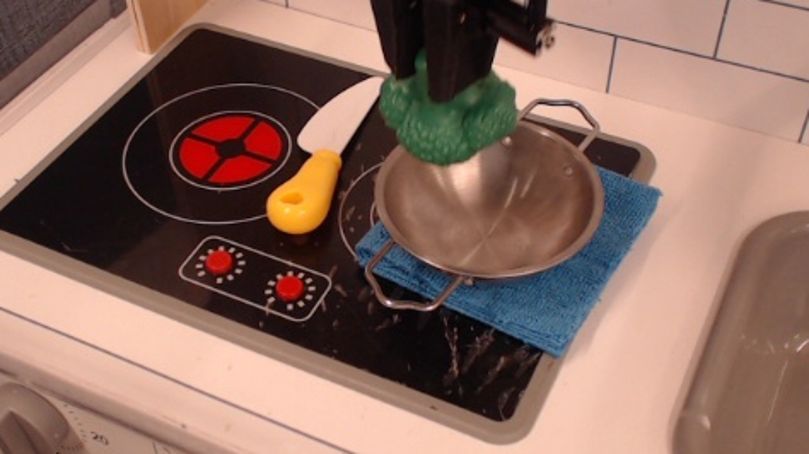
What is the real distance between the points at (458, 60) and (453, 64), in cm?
0.2
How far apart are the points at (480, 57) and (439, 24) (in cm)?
3.5
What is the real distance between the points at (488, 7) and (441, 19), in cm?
1.7
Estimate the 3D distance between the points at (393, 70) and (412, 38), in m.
0.01
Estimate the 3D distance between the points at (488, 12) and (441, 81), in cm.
3.6
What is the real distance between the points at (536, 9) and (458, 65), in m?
0.04
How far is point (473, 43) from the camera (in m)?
0.38
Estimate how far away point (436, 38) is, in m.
0.36
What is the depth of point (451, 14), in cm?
35.1
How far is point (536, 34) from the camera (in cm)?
34.2
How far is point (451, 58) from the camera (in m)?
0.37
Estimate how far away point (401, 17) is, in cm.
38.4
